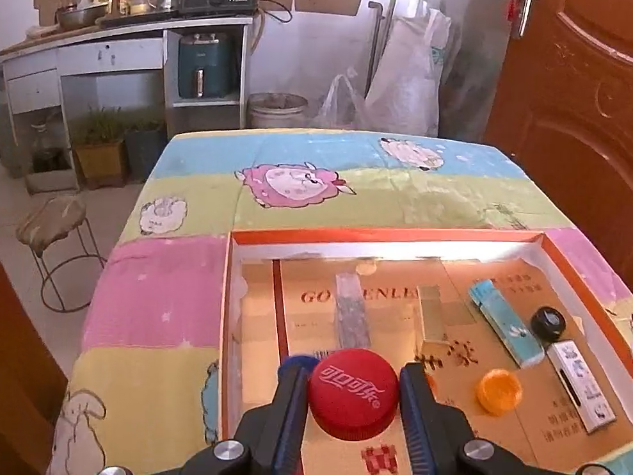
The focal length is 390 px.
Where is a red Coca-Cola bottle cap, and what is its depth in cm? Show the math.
Position in the image: (354, 393)
Opposite edges: (353, 348), (353, 442)
Span in pixels = 442 − 348 = 94 px
Actual span ≈ 3.0 cm
Depth = focal length × actual span ÷ span in pixels = 390 × 3.0 ÷ 94 = 12.4 cm
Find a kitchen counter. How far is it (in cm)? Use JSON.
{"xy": [123, 31], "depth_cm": 107.9}
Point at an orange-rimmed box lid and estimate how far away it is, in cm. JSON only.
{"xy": [392, 236], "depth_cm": 33.3}
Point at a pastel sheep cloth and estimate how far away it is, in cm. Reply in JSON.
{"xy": [372, 185], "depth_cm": 45.5}
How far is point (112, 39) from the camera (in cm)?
111.4
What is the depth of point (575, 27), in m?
0.644
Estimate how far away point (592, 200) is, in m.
0.699
